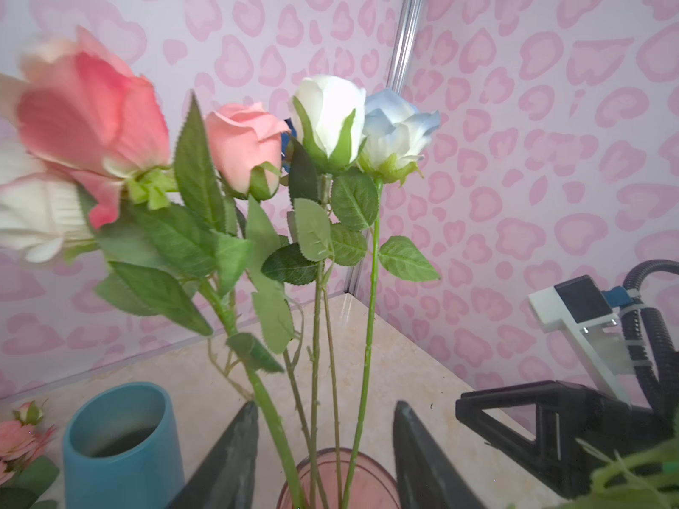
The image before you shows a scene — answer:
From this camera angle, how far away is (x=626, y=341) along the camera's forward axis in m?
0.219

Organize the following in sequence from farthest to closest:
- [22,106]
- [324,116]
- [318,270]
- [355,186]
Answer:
[355,186]
[318,270]
[324,116]
[22,106]

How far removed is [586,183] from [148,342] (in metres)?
0.869

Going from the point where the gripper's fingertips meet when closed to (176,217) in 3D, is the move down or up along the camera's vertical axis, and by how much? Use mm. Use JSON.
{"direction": "up", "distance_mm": 67}

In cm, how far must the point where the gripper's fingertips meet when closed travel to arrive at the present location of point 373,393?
52.7

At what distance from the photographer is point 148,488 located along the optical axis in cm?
21.6

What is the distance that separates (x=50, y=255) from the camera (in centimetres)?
13.6

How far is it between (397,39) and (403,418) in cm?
81.1

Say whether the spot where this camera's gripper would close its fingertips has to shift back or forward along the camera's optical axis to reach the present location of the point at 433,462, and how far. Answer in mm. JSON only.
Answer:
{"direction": "back", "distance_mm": 26}

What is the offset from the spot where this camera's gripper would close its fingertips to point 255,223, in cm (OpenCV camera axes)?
(-5.3, -7.1, 10.2)

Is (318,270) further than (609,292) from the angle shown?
No

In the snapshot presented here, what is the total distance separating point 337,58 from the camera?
618 millimetres

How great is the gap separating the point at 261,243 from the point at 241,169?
4.9cm

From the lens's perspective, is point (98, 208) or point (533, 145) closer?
point (98, 208)

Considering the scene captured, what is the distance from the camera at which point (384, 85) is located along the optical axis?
728 millimetres

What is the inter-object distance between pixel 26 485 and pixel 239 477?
46.3 cm

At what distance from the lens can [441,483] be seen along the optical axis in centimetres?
6.2

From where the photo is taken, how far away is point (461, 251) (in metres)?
0.691

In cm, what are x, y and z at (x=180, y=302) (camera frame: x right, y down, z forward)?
(-8.4, 2.3, 14.5)

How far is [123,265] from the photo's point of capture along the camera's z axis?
0.138 meters

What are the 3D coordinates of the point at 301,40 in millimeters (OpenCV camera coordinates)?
(-76, -391, 554)

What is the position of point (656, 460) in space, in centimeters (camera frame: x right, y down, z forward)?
(18.5, 11.3, 17.8)

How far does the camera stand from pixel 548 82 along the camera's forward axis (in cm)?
53.8

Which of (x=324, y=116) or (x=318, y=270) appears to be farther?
(x=318, y=270)

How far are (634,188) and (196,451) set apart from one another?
78.1cm

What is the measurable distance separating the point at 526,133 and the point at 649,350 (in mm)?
475

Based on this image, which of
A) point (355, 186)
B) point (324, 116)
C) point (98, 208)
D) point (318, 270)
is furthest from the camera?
point (355, 186)
